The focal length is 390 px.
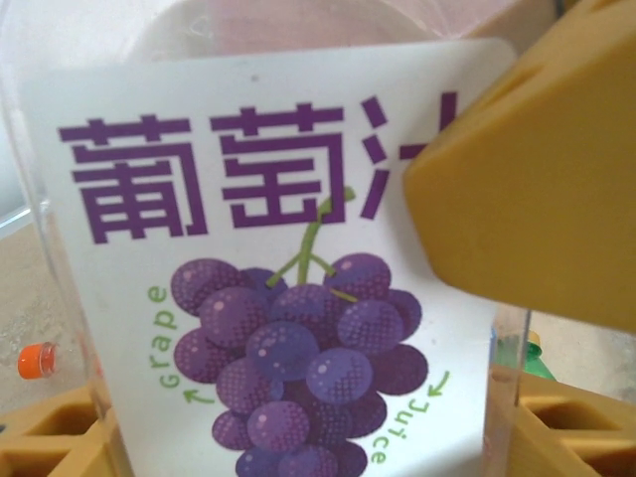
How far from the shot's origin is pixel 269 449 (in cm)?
6.1

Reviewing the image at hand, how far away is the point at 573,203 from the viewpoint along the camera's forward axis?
0.033m

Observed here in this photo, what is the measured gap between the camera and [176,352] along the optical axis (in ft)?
0.184

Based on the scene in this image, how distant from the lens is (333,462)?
0.062 m

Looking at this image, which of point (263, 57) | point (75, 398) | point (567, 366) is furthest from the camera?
point (567, 366)

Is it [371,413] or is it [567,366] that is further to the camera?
[567,366]

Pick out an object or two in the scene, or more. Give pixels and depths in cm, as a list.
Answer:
- label (268, 248): 5.3 cm

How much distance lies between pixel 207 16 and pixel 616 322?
56 mm

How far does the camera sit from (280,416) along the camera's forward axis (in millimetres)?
59

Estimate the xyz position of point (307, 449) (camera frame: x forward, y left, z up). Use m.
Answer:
(0.061, 0.001, -0.034)

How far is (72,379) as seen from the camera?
374mm

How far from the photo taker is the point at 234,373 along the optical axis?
5.7cm

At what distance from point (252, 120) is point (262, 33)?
1.1cm

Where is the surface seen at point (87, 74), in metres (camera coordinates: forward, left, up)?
(0.046, 0.027, 0.020)

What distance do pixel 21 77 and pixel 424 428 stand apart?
73 mm

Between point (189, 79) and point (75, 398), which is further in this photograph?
point (75, 398)

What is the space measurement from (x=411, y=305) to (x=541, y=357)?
1.538 feet

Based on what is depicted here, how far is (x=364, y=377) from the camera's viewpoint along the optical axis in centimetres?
5.8
